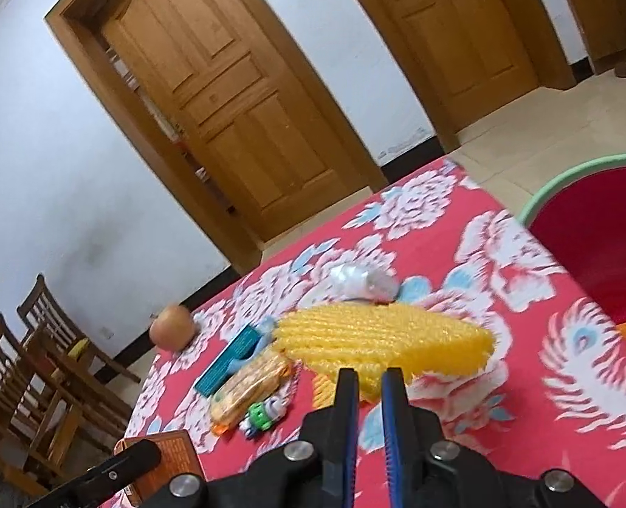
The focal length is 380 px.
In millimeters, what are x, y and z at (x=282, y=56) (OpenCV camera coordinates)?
(-177, -978, 1667)

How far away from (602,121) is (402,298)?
1.640 meters

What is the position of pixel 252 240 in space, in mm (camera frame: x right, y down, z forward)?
(-386, -91, 2359)

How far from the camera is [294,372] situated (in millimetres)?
318

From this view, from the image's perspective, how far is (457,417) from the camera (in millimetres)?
191

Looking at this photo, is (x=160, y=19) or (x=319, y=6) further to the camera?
(x=160, y=19)

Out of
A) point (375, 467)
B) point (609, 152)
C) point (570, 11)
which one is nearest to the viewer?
point (375, 467)

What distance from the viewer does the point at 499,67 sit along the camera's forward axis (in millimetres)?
1856

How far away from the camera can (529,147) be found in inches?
56.46

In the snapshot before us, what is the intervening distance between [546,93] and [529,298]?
2.189m

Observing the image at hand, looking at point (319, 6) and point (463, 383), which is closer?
point (463, 383)

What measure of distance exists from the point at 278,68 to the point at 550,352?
1986 mm

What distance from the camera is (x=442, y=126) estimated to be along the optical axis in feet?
5.933

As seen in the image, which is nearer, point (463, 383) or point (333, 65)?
point (463, 383)

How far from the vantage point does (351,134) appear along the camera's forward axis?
181.9cm

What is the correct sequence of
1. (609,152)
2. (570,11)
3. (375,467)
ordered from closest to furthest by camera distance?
(375,467), (609,152), (570,11)

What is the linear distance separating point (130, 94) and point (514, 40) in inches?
89.00

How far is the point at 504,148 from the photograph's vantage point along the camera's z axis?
1.552 meters

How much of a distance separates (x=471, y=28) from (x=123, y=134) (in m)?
2.005

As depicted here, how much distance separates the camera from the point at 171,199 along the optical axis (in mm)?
1929

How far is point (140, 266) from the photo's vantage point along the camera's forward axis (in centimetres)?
210.6

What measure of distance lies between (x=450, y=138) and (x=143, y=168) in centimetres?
164.8

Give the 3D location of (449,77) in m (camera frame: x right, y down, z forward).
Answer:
(0.743, -1.037, 1.874)
